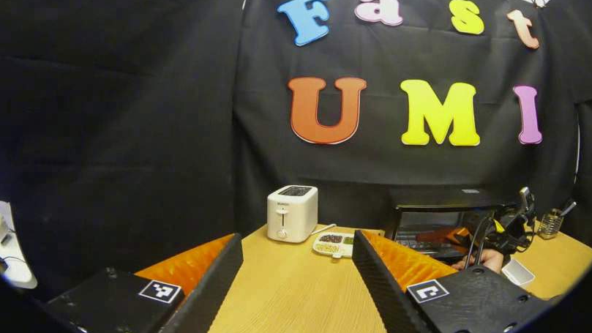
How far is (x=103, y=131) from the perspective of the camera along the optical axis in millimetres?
489

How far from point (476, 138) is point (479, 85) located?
0.856ft

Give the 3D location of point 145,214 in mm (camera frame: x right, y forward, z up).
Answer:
(-479, 628, -191)

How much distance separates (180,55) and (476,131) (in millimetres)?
1155

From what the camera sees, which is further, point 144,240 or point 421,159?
point 421,159

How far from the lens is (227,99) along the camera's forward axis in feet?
2.800

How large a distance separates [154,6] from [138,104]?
1.279 feet

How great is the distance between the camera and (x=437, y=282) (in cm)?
7.1

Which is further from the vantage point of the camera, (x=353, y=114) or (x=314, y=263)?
(x=353, y=114)

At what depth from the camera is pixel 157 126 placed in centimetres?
63.5

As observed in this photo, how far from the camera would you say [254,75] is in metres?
0.880

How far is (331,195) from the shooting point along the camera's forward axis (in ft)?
2.880

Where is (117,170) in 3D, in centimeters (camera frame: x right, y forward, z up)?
(-52.1, 54.2, -3.4)

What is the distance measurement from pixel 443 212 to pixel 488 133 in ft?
1.928

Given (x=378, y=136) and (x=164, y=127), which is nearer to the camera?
(x=164, y=127)

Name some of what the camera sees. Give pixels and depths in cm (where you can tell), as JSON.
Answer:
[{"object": "wooden table", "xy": [288, 322]}, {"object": "white toaster", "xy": [293, 213], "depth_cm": 63.8}, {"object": "small divided dish", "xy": [335, 243], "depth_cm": 63.4}, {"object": "oven", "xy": [443, 211], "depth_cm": 42.3}]

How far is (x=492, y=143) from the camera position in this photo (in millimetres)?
690

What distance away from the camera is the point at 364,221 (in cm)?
85.6
